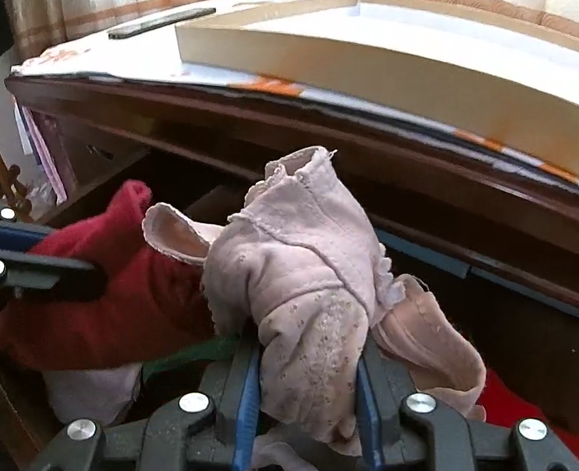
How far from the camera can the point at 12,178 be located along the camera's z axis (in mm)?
1119

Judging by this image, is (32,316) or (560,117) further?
(32,316)

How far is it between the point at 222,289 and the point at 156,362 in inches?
4.63

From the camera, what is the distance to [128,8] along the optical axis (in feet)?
2.76

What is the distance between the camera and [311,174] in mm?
113

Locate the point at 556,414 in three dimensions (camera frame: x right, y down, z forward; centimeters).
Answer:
(16.7, 11.4, 17.4)

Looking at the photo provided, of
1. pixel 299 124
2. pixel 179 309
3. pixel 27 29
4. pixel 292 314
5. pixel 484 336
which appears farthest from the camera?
pixel 27 29

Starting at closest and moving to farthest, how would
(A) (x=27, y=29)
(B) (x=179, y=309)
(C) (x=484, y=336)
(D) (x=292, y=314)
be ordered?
(D) (x=292, y=314) < (B) (x=179, y=309) < (C) (x=484, y=336) < (A) (x=27, y=29)

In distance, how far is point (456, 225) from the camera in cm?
14.8

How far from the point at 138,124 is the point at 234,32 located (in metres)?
0.10

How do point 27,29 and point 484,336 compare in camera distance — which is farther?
point 27,29

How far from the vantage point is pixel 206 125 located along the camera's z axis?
201mm

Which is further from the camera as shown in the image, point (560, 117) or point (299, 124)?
point (299, 124)

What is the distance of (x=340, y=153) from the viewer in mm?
158

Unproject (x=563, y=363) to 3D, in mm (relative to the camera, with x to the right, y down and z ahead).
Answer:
(188, 89, 198)

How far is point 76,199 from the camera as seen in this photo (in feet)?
0.81

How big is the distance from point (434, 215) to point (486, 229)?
0.02 metres

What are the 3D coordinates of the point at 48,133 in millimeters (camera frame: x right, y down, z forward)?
(-392, -164, 503)

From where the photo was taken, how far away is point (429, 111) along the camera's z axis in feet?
0.47

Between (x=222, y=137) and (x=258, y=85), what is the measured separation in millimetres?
41

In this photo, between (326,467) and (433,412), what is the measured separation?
95 mm

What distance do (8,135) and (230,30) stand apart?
1420 millimetres

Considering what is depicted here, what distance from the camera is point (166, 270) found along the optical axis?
0.12 metres
